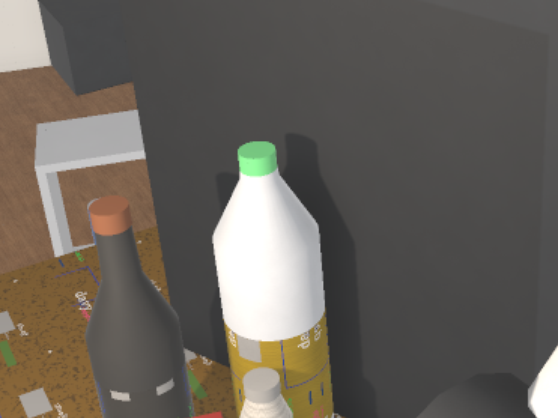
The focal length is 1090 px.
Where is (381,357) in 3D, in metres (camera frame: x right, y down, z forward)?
(0.091, 0.132, 0.973)

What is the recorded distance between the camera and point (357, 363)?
0.998 m

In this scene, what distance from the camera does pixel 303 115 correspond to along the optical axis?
894mm

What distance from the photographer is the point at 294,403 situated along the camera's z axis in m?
0.942

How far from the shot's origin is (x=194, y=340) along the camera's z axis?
1141 millimetres

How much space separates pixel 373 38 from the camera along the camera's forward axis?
0.812m

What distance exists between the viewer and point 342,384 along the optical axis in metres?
1.025

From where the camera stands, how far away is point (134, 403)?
34.58 inches

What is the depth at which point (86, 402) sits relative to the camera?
1.100 metres

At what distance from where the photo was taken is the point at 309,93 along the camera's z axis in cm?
87.9
